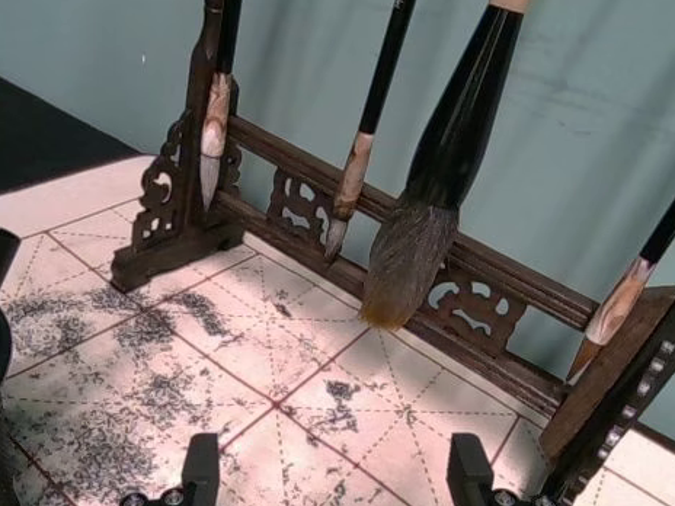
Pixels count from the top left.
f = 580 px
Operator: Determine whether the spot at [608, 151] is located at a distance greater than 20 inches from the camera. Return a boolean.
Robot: false
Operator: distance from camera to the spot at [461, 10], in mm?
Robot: I'd say 326 millimeters.
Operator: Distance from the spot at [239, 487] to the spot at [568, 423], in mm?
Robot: That's roughly 141 millimeters.
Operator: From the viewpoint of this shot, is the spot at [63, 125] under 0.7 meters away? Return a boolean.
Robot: true
